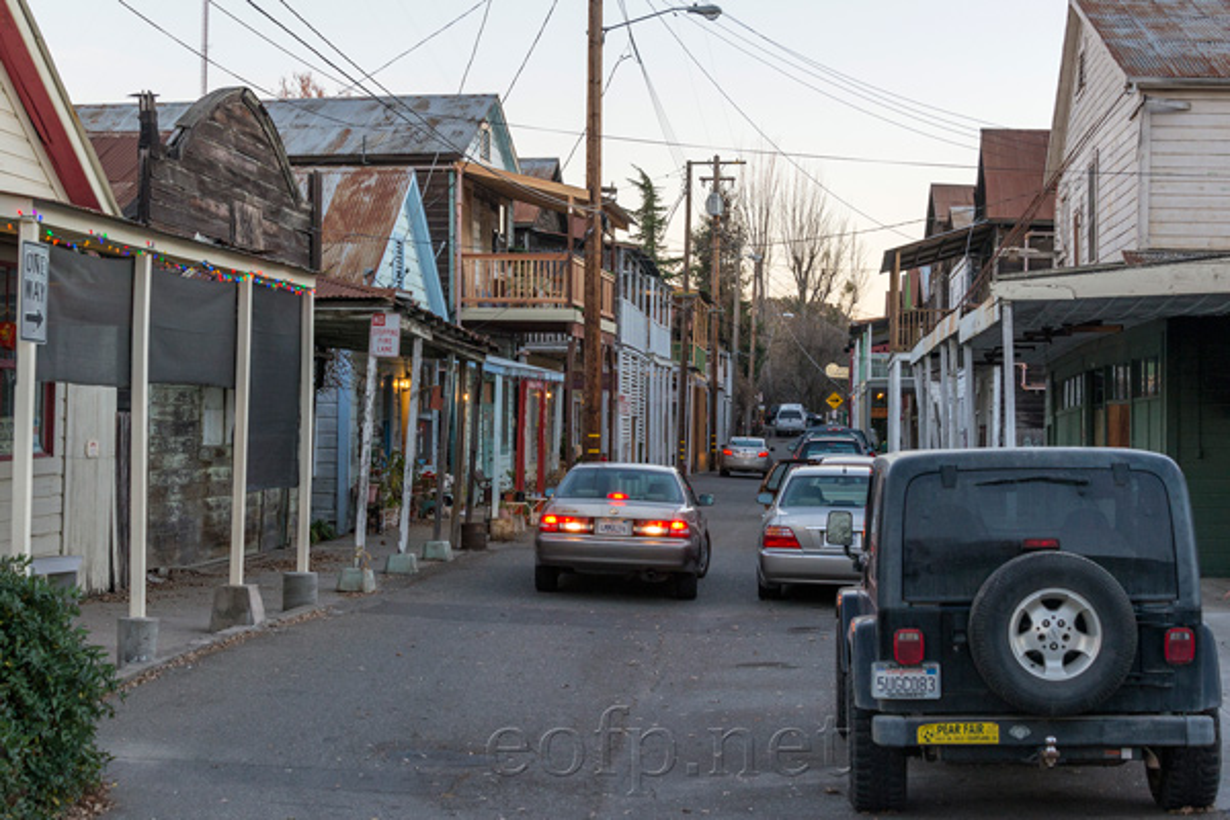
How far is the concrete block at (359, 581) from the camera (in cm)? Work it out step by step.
Opposite edges: (338, 580), (375, 580)
Real size ≈ 38.5 cm
Apparent size = 375 - 338 = 37 px
Focal length ≈ 1380 px
Depth = focal length · real size / apparent size = 1380 · 38.5 / 37 = 1435.9 cm
